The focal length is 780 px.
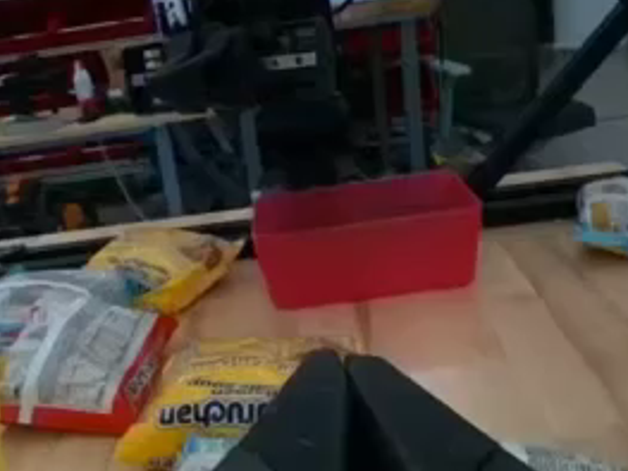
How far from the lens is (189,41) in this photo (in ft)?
1.917

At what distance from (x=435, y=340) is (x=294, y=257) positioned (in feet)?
0.446

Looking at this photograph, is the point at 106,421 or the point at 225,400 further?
the point at 106,421

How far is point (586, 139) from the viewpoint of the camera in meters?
3.877

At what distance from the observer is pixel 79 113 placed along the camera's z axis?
10.311 feet

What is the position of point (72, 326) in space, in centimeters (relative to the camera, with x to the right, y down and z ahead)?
(-16.8, 6.3, 52.8)

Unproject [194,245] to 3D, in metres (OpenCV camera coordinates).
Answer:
(-0.111, 0.009, 0.709)

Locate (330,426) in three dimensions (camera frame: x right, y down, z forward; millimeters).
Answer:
(2, 20, 80)

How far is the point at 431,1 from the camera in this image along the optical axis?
2.828 metres

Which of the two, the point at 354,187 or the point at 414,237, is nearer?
the point at 414,237

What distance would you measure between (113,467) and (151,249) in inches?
11.74

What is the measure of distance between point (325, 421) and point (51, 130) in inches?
119.61

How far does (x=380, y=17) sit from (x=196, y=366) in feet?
8.311

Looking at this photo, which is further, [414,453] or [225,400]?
[225,400]

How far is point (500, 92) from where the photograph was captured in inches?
147.38

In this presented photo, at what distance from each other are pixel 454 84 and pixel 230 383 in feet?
11.275

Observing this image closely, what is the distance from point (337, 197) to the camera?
0.721 m

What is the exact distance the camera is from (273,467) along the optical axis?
7.0 cm

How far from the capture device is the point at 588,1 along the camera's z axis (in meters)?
4.937

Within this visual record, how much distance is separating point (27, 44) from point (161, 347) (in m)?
4.205

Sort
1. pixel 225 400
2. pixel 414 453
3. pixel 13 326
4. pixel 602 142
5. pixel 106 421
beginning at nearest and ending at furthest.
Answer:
pixel 414 453
pixel 225 400
pixel 106 421
pixel 13 326
pixel 602 142

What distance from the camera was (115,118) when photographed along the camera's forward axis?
2.967 metres

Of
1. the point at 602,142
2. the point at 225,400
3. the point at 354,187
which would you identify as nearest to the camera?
the point at 225,400
